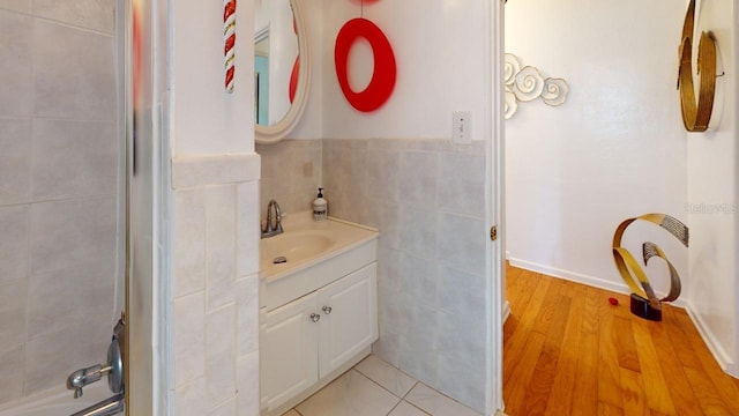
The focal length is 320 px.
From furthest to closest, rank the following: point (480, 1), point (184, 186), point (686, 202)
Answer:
point (686, 202)
point (480, 1)
point (184, 186)

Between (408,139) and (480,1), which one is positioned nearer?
(480,1)

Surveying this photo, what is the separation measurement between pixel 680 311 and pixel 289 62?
2967 mm

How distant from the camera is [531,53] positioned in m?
2.69

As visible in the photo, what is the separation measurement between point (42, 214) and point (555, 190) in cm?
310

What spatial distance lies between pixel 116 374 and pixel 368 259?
3.63 ft

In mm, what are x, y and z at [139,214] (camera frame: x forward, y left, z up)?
(547, 396, -11)

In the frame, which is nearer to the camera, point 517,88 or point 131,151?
point 131,151

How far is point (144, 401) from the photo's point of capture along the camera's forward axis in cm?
55

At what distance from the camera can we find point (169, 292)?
20.7 inches

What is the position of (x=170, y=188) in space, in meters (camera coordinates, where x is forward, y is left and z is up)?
(0.52, 0.32, 0.03)

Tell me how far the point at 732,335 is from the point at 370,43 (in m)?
2.29

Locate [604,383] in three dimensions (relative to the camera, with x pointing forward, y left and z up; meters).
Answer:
(1.51, -1.12, -0.83)

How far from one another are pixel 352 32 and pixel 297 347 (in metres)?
1.49

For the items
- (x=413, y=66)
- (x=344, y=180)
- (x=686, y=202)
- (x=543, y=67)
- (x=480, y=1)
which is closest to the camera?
(x=480, y=1)

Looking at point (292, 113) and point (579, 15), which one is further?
point (579, 15)

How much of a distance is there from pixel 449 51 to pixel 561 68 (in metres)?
1.83

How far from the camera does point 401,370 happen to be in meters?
1.59

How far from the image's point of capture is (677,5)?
2121mm

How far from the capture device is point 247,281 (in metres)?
0.63

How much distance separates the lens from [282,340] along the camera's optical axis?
1.23 meters

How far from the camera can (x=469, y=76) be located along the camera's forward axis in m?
1.25

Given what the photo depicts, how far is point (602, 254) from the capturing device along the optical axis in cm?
251
